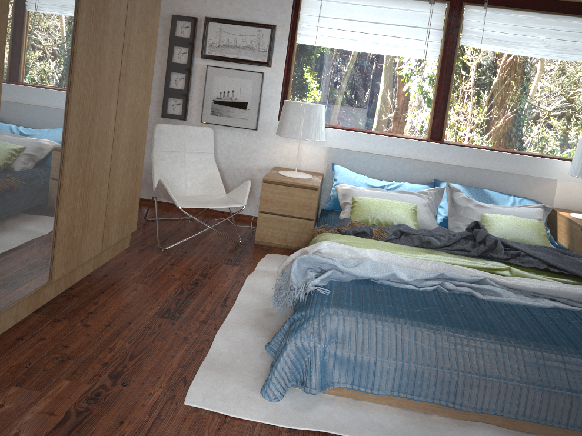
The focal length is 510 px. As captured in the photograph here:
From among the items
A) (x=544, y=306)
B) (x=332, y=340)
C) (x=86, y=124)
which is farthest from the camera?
(x=544, y=306)

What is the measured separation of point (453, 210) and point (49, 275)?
2.74 metres

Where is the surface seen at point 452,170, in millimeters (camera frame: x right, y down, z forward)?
(1338, -394, 4250)

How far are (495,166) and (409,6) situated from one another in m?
1.52

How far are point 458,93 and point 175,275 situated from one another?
275 cm

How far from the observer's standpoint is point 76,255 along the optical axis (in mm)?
2511

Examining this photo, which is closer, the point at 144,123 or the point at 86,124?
the point at 86,124

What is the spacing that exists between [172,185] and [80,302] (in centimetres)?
139

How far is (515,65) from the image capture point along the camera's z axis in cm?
415

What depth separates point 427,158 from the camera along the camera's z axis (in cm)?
429

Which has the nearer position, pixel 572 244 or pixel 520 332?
pixel 520 332

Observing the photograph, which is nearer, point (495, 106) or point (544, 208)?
point (544, 208)

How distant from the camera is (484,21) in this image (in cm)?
404

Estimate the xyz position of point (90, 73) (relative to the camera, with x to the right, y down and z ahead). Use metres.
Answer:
(-0.91, -0.65, 2.26)

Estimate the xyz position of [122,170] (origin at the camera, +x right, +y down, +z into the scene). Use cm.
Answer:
(-92, -26, 282)

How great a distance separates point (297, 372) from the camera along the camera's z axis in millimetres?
2194

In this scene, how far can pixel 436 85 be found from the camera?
13.9ft

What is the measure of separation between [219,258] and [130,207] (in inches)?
30.8

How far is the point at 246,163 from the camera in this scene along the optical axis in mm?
4481

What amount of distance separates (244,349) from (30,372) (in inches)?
33.7

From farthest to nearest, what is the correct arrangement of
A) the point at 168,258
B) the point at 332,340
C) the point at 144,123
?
the point at 168,258, the point at 144,123, the point at 332,340

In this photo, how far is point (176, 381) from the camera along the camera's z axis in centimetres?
219

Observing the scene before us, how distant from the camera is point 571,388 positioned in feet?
6.88
